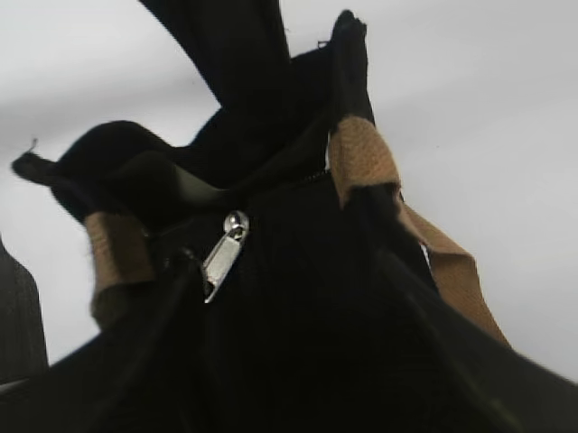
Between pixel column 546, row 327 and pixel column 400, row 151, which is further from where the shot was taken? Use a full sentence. Depth comparison of pixel column 400, row 151 and pixel column 546, row 327: the farther is pixel column 400, row 151.
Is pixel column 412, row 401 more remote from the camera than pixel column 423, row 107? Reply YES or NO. NO.
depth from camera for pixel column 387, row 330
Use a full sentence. The estimated depth of pixel column 387, row 330 from the camera is 10.4 centimeters.
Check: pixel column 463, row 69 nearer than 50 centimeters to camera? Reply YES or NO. YES.
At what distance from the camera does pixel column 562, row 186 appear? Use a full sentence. From the viewpoint of this photo, pixel column 562, row 186 is 35.0 centimeters away.
